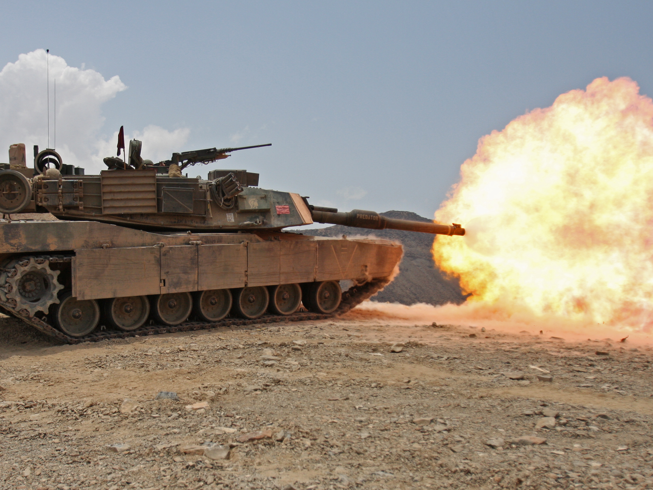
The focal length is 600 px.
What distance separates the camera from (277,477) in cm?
457

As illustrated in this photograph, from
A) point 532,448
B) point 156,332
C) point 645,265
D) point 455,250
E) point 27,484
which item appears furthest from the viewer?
point 455,250

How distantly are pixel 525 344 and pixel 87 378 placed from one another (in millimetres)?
7530

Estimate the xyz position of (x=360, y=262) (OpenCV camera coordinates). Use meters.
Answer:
(0.85, 0.46, 15.31)

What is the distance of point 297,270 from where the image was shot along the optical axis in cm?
1398

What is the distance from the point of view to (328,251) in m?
14.6

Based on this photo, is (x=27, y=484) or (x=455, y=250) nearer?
(x=27, y=484)

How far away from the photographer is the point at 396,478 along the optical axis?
4570mm

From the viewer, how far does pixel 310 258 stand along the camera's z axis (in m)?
14.2

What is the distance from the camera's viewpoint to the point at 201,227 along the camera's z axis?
1282 centimetres

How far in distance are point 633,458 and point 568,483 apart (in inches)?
37.9

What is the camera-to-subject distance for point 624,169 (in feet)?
48.8

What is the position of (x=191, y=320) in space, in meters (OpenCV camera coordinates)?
(-2.94, 1.64, 12.85)

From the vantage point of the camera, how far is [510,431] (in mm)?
5700

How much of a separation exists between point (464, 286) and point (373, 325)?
6.61 meters

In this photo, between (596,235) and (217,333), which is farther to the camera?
(596,235)

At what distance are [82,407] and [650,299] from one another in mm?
12947

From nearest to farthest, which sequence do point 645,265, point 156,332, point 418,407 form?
point 418,407 < point 156,332 < point 645,265

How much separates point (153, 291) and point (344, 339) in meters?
3.83

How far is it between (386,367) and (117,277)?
5.50m

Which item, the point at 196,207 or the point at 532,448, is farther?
the point at 196,207

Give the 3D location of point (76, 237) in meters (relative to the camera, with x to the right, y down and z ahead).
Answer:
(-4.56, -0.13, 10.67)

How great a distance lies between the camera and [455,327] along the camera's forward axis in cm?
1357
